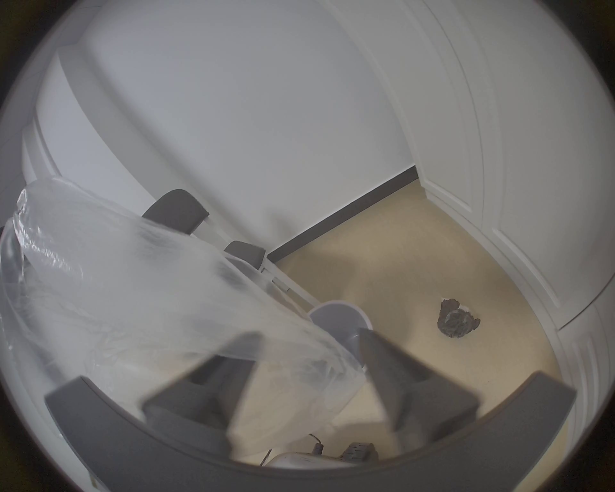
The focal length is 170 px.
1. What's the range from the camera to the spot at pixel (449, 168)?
16.2in
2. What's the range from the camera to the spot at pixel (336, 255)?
35.5in
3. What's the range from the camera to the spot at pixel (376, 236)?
31.8in
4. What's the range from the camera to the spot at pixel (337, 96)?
23.7in
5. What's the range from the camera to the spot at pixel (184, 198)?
22.8in
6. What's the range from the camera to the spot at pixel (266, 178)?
33.7in
